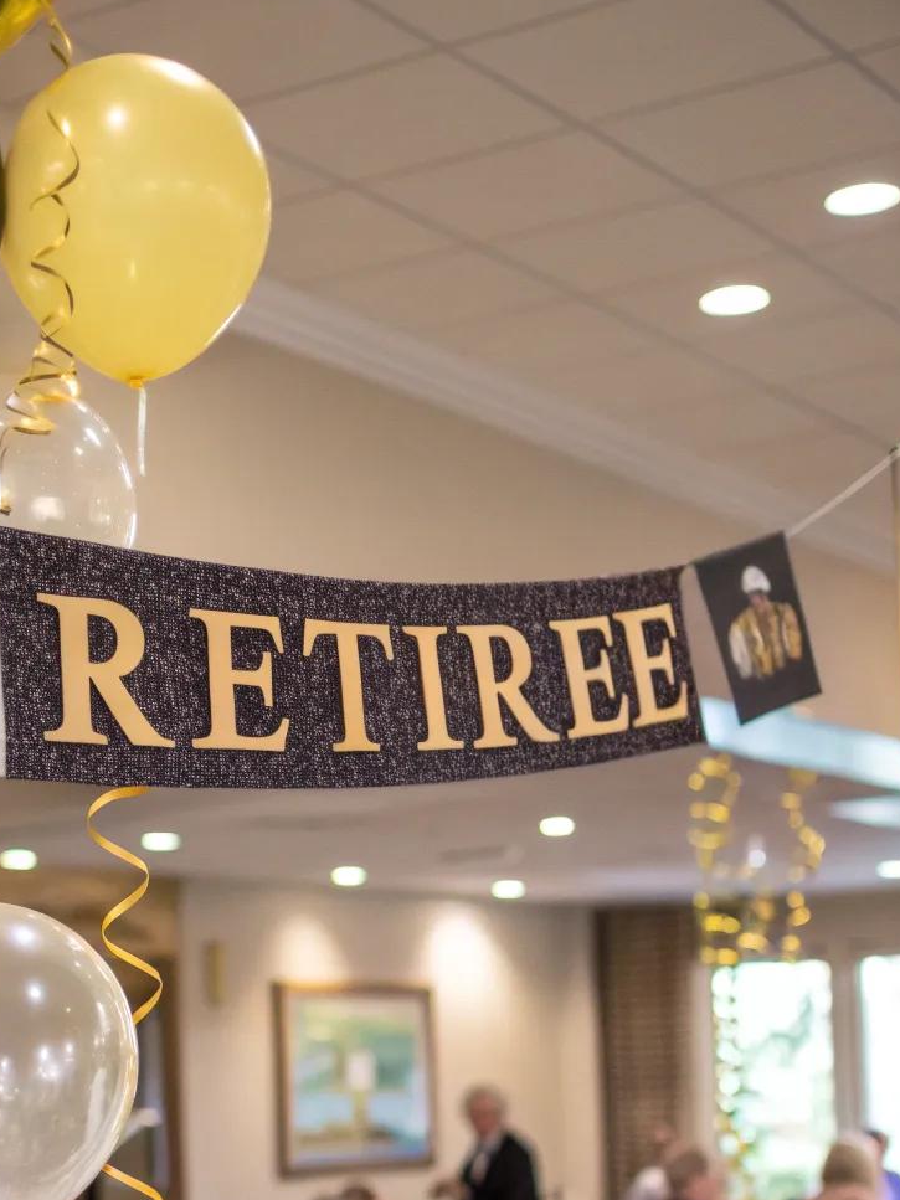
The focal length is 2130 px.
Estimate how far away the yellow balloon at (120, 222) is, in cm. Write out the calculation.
Endpoints: (137, 54), (137, 387)
True size ≈ 31.2 cm
Size in the image = 387 − 54 = 333 px
Distance from the camera = focal length × true size / size in the image = 2130 × 31.2 / 333 = 199.6 cm
